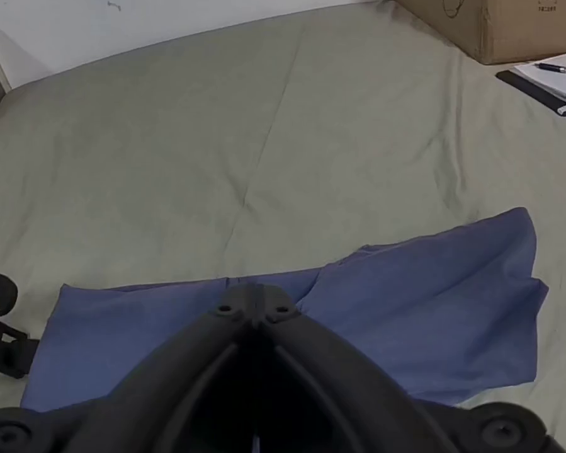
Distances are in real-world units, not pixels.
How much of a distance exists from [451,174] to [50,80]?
1248 mm

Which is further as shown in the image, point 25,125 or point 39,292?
point 25,125

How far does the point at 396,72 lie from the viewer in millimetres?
582

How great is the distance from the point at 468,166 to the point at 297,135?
0.23 metres

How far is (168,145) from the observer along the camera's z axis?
1.750ft

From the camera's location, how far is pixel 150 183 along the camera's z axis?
0.47 m

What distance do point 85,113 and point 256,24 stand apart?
22.60 inches

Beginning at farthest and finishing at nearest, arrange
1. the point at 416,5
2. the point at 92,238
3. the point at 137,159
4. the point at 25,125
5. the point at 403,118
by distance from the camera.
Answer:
the point at 416,5 → the point at 25,125 → the point at 137,159 → the point at 403,118 → the point at 92,238

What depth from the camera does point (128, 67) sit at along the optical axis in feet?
2.88

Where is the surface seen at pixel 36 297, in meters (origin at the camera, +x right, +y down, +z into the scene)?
(-0.279, 0.099, 0.352)

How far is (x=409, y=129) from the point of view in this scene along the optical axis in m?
0.46

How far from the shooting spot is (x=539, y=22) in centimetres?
49.5

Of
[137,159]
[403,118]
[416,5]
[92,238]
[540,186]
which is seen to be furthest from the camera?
[416,5]

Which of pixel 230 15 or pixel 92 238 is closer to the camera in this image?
pixel 92 238

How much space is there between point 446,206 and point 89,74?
1.04m

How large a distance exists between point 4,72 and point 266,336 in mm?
1578

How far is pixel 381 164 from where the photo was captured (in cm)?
42.4

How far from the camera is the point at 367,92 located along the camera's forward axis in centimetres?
54.7

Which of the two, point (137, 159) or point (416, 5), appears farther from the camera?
point (416, 5)

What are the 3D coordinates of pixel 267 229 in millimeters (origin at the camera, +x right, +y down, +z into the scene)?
(-17, 3, 384)

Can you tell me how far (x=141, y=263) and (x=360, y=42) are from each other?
64.5cm

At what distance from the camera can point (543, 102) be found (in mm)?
441

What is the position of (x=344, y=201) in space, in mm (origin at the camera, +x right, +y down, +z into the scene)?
(68, -26, 393)
